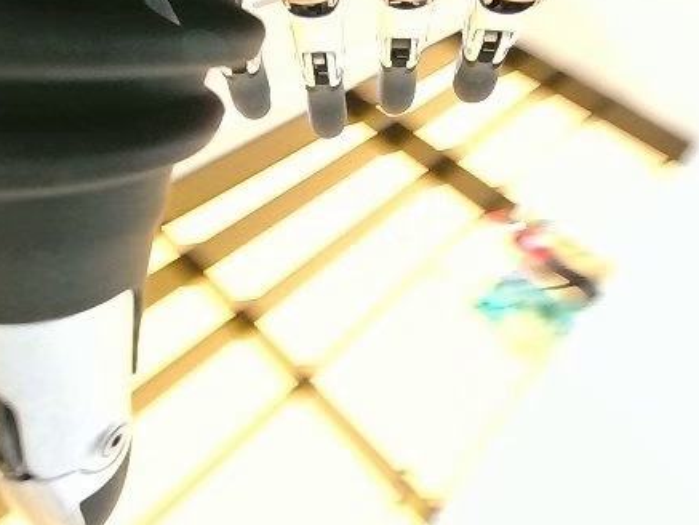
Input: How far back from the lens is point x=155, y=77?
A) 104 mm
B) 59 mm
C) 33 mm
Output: B) 59 mm
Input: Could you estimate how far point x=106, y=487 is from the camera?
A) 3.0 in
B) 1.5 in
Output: A) 3.0 in
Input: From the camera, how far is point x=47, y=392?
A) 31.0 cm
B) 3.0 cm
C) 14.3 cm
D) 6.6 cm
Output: D) 6.6 cm
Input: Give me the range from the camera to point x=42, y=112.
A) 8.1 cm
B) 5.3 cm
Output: B) 5.3 cm
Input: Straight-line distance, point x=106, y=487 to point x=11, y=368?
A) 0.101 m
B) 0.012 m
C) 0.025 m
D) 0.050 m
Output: C) 0.025 m
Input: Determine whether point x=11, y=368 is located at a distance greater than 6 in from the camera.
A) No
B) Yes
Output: A) No
